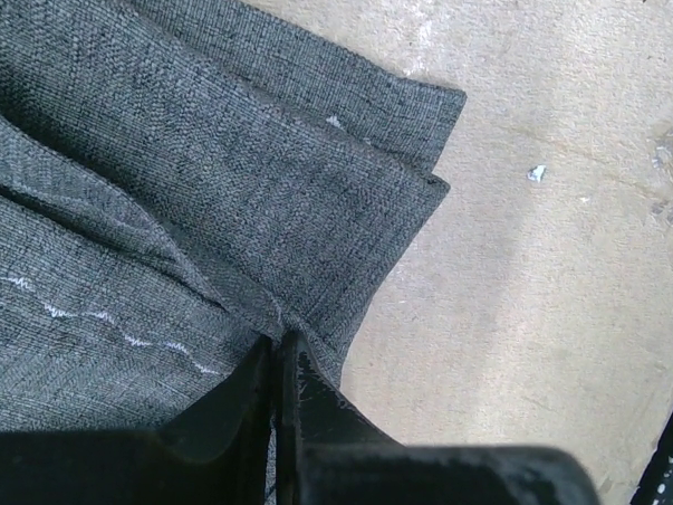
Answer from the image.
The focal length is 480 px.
How far is the cloth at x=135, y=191 from the end effector fingertips? Report lengths in metres.
Answer:
0.062
